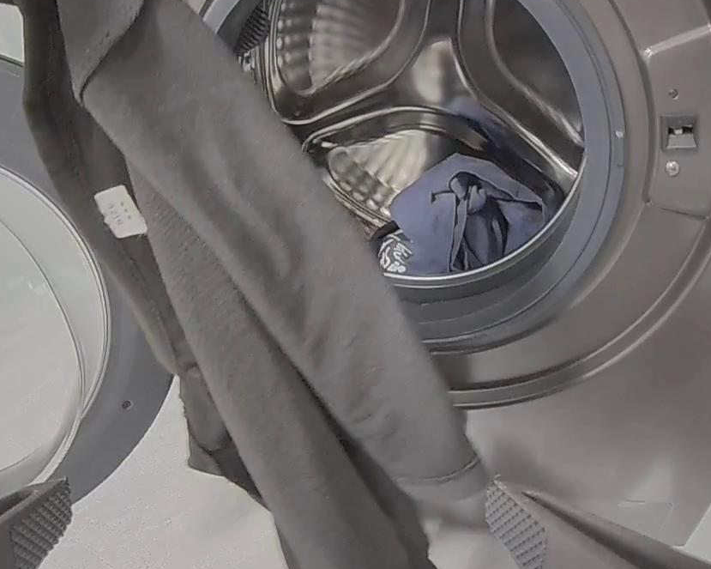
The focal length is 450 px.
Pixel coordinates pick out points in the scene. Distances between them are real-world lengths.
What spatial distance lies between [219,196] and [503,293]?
27.4cm

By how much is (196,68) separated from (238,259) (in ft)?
0.190

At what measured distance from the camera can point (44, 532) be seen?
0.076 meters

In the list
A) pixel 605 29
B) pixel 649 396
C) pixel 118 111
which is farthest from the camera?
pixel 649 396

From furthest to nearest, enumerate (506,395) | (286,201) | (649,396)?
1. (506,395)
2. (649,396)
3. (286,201)

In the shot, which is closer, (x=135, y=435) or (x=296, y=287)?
(x=296, y=287)

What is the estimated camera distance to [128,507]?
639mm

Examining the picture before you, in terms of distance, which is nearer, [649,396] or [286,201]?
[286,201]

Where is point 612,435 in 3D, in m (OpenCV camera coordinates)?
(0.223, 0.128, 0.357)

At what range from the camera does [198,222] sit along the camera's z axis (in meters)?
0.127

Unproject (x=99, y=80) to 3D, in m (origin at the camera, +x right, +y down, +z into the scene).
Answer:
(-0.069, -0.057, 0.102)

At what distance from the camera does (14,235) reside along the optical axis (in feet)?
0.931

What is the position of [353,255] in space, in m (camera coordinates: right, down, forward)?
(0.000, -0.009, 0.142)

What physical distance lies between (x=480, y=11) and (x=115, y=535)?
893 millimetres

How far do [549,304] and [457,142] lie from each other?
32.1 cm

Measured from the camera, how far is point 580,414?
356 mm

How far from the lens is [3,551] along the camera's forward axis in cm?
6.1

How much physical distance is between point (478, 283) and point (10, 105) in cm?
41.2

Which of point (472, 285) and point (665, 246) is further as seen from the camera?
point (472, 285)

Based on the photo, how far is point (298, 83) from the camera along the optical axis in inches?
23.66

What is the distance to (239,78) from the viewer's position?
11.7 cm

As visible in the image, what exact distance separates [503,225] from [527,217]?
1.03 inches

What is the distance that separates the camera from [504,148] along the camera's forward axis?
545 mm
